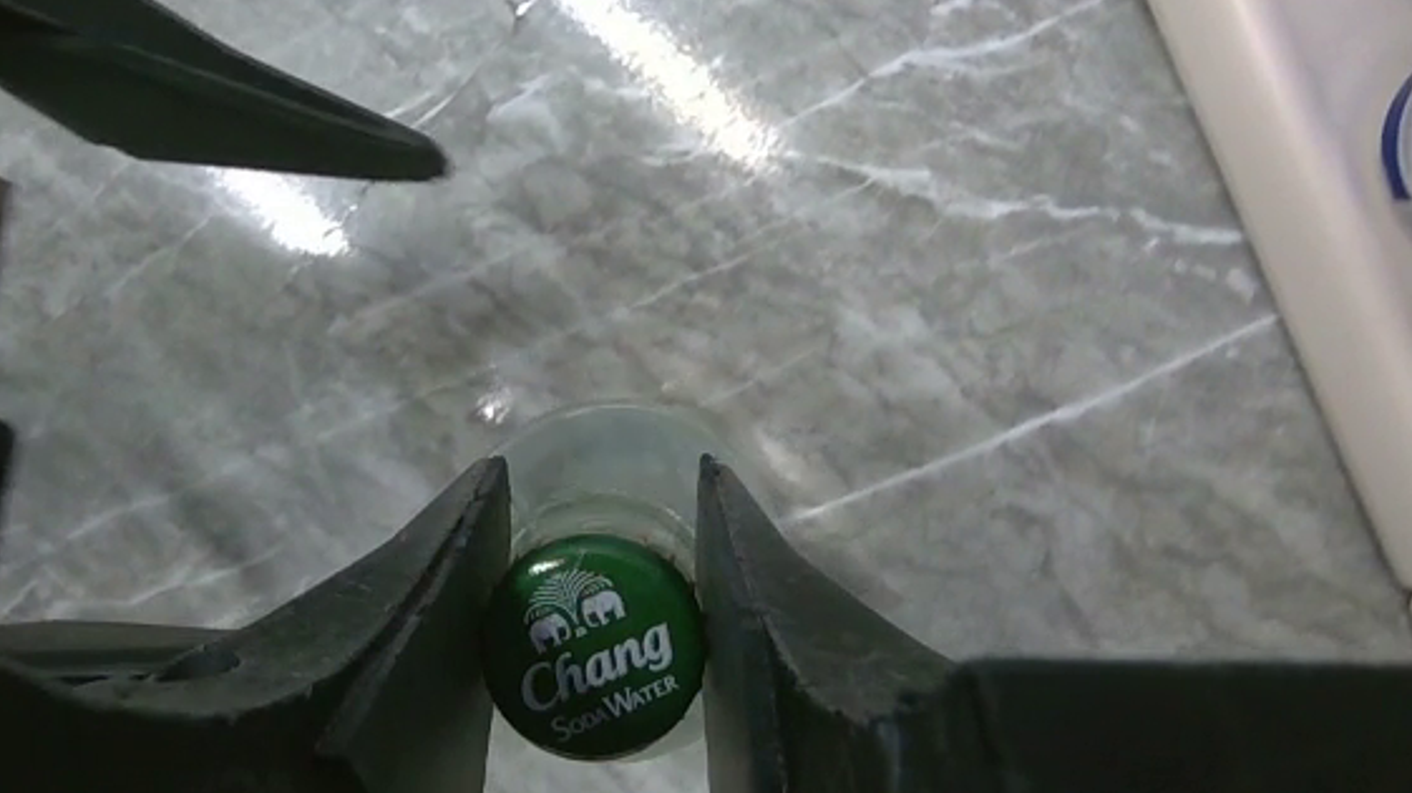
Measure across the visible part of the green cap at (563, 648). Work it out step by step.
True size ~ 1.8 cm
Opposite edges: (484, 648), (703, 648)
Size in pixels = 703 - 484 = 219 px
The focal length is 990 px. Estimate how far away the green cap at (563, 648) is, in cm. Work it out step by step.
Distance from the camera = focal length * true size / size in pixels = 990 * 1.8 / 219 = 8.1 cm
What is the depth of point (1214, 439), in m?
0.264
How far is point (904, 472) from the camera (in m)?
0.278
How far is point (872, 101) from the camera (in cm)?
27.6
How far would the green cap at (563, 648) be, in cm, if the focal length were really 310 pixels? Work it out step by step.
Distance from the camera = focal length * true size / size in pixels = 310 * 1.8 / 219 = 2.5 cm
